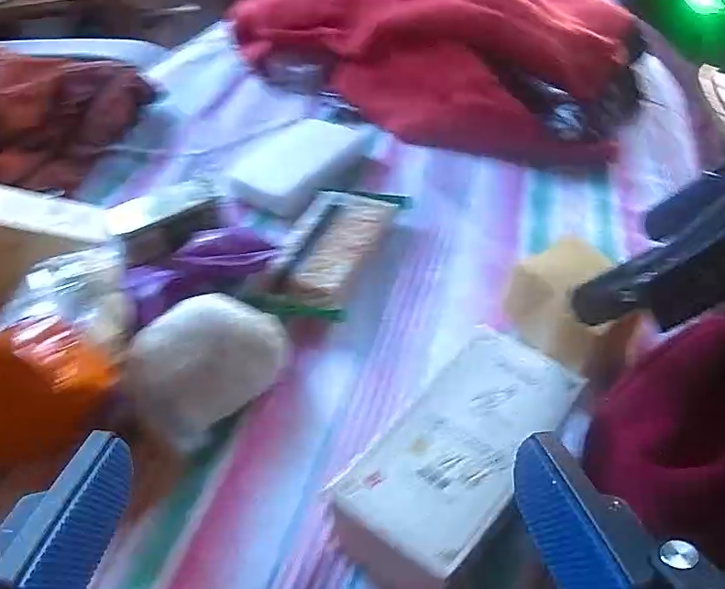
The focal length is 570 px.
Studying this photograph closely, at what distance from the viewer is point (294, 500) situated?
0.225 m

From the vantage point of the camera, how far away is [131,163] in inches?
16.49

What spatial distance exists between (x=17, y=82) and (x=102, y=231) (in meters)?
0.220

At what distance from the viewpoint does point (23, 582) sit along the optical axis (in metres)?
0.063

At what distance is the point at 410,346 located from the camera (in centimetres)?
28.4

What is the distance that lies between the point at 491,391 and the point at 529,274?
79mm

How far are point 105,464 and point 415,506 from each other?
0.104m

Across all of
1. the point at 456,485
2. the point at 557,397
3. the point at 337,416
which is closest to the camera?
the point at 456,485

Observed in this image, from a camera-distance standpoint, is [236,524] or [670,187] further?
[670,187]

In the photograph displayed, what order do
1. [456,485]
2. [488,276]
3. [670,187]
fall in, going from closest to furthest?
[456,485] < [488,276] < [670,187]

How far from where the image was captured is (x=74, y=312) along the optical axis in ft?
0.679

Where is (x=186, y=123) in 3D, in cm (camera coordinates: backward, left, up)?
(-46.1, 15.3, 15.0)

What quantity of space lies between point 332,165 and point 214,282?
5.29 inches

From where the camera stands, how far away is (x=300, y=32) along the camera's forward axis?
473mm

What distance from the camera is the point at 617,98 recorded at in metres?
0.428

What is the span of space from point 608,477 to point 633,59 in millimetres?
428

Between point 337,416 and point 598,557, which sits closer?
point 598,557

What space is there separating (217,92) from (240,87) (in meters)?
0.023

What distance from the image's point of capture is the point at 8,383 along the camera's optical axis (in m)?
0.198

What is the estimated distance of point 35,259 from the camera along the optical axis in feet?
0.847

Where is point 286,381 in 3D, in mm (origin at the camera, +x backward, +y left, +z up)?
(-271, 37, -42)

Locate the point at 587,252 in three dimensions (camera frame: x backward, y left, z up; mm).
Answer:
(-264, -112, 20)

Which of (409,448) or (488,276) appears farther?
(488,276)
